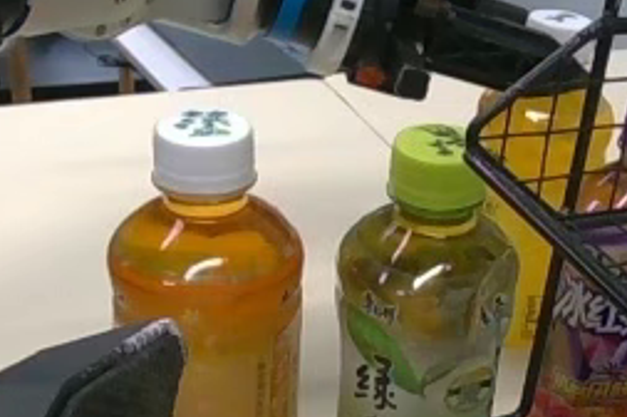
Query: Would the test x < width / 2 evaluate to true for the white cap at 201,145?
Result: yes
Query: In this photo, which edge of the white cap at 201,145 faces toward the green-capped bottle at 427,269: right or left?
Result: right
Query: Were the photo reflected across its vertical midline, where would the lime cap at 432,182 end up, right or left?
Result: left
Query: To slide the green-capped bottle at 427,269 away from the purple-capped bottle at 603,373, which way do I push it, right or left, from the camera's view?
Result: left
Query: Which has less clearance from the photo's bottom edge, the purple-capped bottle at 603,373 or the green-capped bottle at 427,269?
Result: the purple-capped bottle
Query: If a divider were set up midway between the lime cap at 432,182 and the purple-capped bottle at 603,373, which compartment would the lime cap at 432,182 end up in, from the camera's view: right or left?
Result: left
